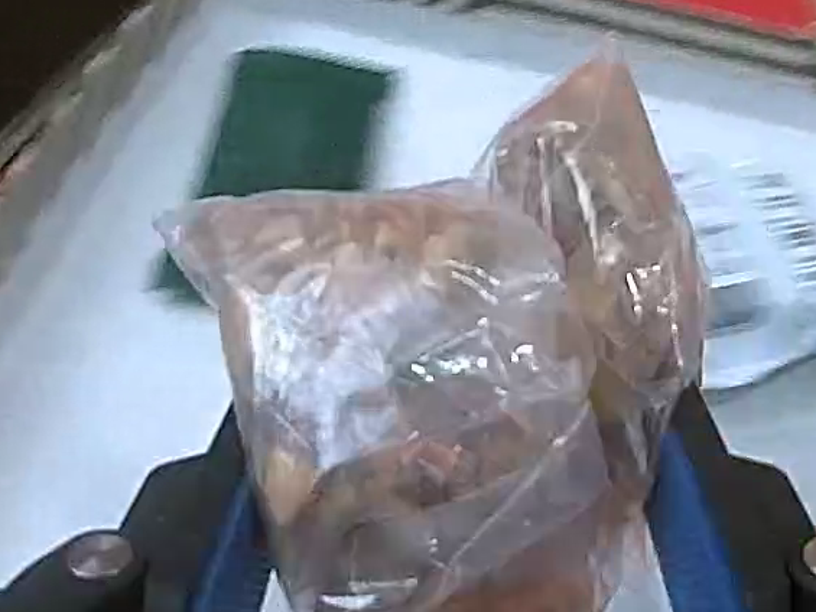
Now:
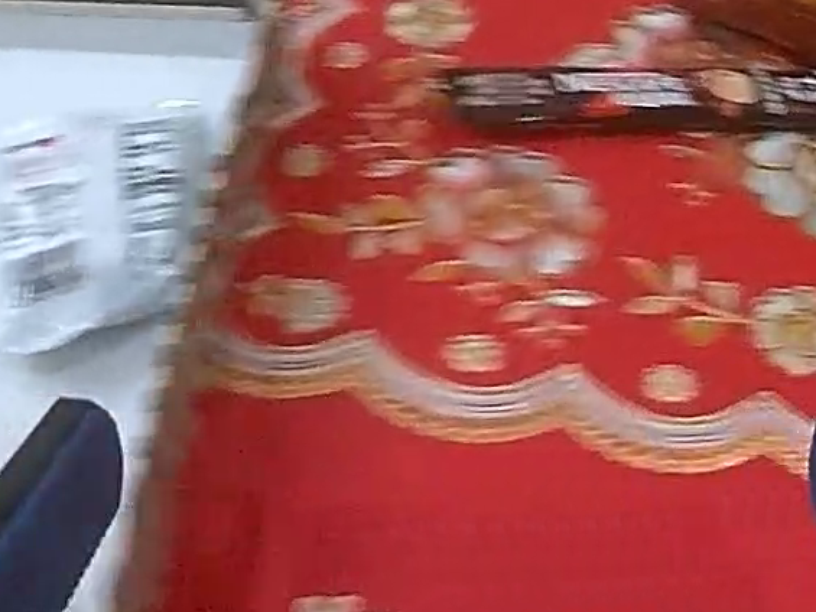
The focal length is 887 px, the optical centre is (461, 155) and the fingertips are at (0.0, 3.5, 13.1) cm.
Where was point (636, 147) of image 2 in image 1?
out of view
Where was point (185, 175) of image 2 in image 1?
out of view
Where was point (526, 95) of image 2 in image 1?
out of view
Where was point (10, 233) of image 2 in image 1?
[697, 264]
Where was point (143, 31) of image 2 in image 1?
[732, 87]
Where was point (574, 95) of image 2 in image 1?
out of view
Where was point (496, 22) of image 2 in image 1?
out of view
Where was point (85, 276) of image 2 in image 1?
[763, 316]
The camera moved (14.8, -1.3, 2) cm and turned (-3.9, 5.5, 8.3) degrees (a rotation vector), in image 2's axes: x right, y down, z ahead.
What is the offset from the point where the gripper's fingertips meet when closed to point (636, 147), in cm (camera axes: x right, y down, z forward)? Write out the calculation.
Match in image 1: out of view, so can't triangulate
Estimated depth ≈ 26.1 cm
Right of the camera = (x − centre x) × depth / focal length = (636 − 461) × 26.1 / 887 = 5.1 cm
Down from the camera = (y − centre y) × depth / focal length = (147 − 155) × 26.1 / 887 = -0.2 cm
Offset = (right, down, depth) − fingertips = (5.1, -0.2, 26.1) − (0.0, 3.5, 13.1) = (5.1, -3.7, 13.0) cm
Would closing now pinch that exact spot? no
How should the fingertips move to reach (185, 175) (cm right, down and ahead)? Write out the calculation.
Match in image 1: out of view, so can't triangulate
Estimated depth ≈ 22.2 cm
Right of the camera ≈ -7.1 cm
Down from the camera ≈ 0.5 cm
Offset = (right, down, depth) − fingertips = (-7.1, 0.5, 22.2) − (0.0, 3.5, 13.1) = (-7.1, -3.0, 9.1) cm
Would closing now pinch that exact spot? no
